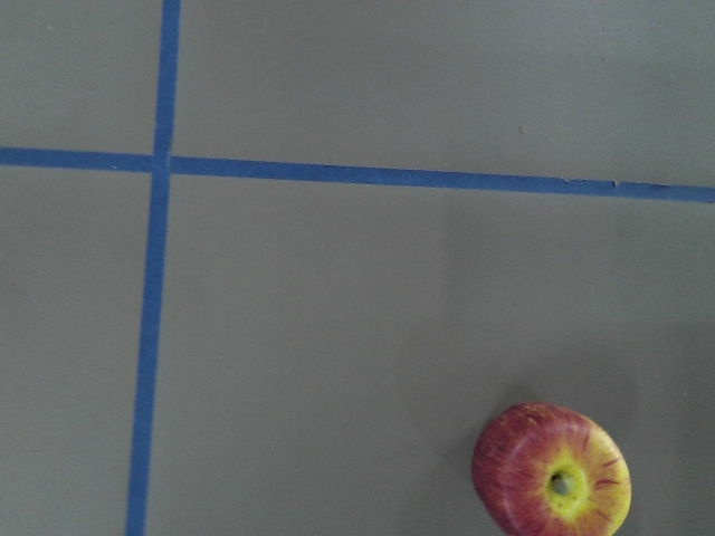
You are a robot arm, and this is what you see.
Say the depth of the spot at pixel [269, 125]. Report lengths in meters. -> I'd say 0.302 meters.
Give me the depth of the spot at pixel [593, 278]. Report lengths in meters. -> Estimated at 0.322 meters.
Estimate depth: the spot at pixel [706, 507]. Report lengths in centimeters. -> I'd estimate 32.2 centimeters.
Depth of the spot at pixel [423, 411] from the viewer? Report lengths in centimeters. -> It's about 30.4 centimeters away.
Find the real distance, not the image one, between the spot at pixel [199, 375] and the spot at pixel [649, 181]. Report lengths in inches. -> Best guess: 11.8 inches.
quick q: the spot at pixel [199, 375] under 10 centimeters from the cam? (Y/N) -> N
